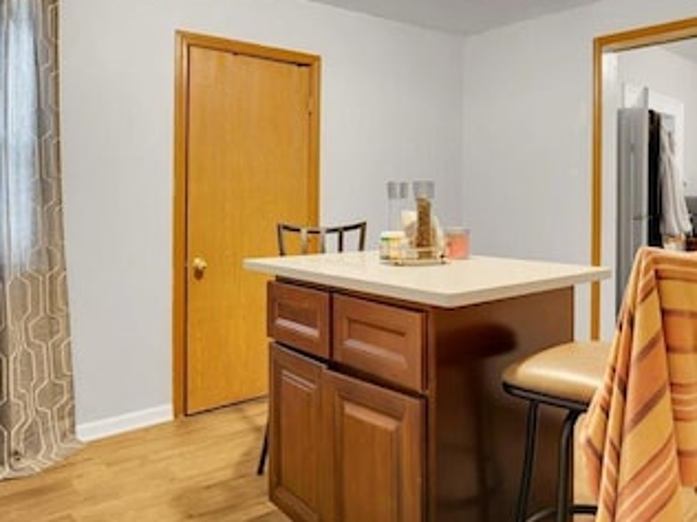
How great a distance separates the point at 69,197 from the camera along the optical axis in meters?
3.22

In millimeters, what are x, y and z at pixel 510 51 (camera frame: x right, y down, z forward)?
(1163, -1502, 4229)

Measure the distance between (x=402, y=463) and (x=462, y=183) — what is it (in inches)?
131

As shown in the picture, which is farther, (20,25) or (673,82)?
(673,82)

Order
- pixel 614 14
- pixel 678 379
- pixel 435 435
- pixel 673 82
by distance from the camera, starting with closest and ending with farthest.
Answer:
pixel 678 379
pixel 435 435
pixel 614 14
pixel 673 82

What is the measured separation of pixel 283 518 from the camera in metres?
2.50

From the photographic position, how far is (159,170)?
3436 millimetres

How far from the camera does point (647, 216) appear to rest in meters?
4.27

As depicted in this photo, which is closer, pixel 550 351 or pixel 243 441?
pixel 550 351

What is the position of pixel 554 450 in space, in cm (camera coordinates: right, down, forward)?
(64, 57, 192)

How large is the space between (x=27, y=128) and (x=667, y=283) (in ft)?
9.22

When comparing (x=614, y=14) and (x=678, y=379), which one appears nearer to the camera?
(x=678, y=379)

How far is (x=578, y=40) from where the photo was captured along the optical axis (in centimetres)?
373

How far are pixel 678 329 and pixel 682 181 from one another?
462cm

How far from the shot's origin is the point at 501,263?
210 cm

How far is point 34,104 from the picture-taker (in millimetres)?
2974

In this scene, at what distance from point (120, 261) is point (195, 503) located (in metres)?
1.31

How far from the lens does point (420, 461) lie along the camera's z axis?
5.33 feet

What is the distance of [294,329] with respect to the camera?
6.84ft

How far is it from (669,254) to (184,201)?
2820 millimetres

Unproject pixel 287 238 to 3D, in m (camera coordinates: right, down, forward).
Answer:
(-0.36, -0.16, 4.03)

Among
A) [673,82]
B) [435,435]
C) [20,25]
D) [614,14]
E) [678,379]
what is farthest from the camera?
[673,82]

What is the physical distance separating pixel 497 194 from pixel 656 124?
138 centimetres
